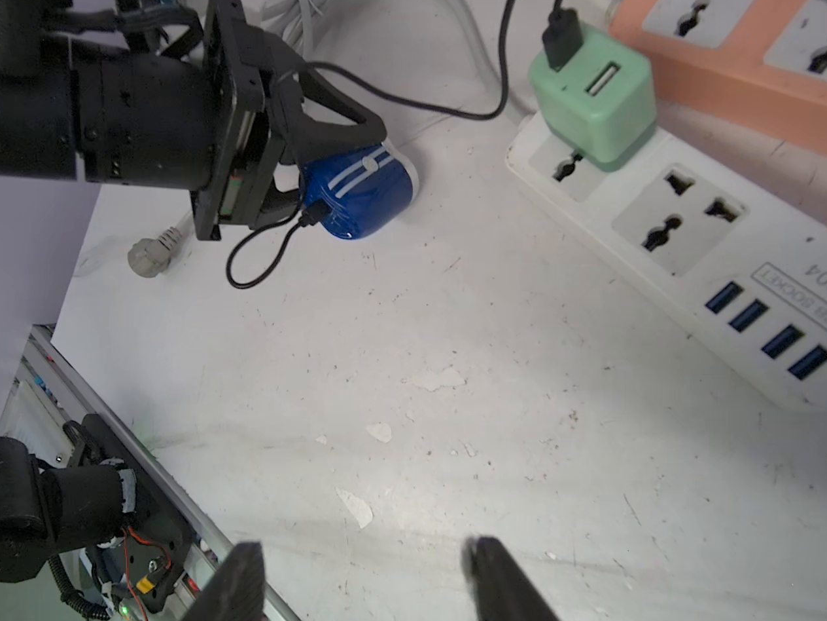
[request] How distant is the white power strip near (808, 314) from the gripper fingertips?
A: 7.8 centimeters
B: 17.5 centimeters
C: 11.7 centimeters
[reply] B: 17.5 centimeters
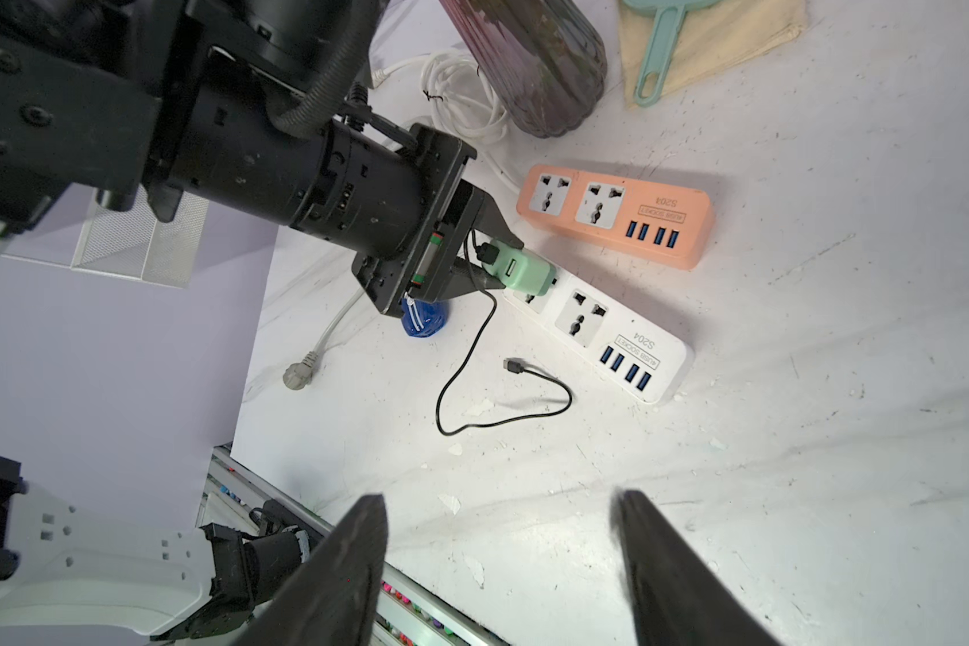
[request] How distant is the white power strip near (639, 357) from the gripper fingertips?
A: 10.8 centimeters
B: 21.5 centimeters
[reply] B: 21.5 centimeters
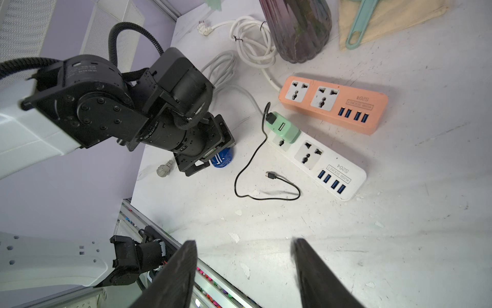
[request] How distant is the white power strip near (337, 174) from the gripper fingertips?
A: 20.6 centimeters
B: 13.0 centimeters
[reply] A: 20.6 centimeters
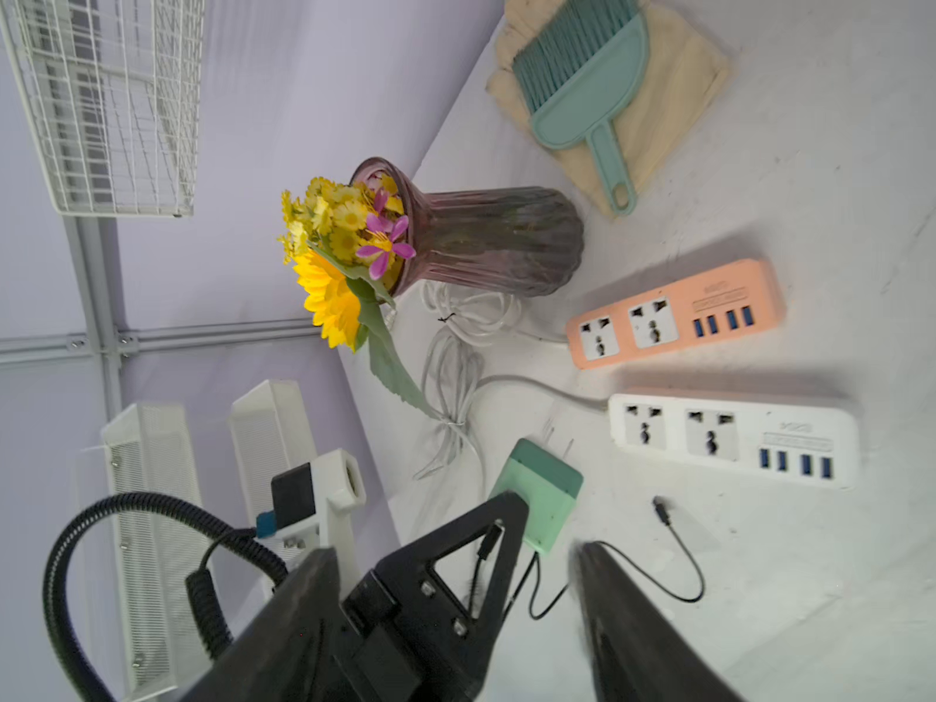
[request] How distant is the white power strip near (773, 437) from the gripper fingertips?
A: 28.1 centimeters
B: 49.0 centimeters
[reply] A: 28.1 centimeters
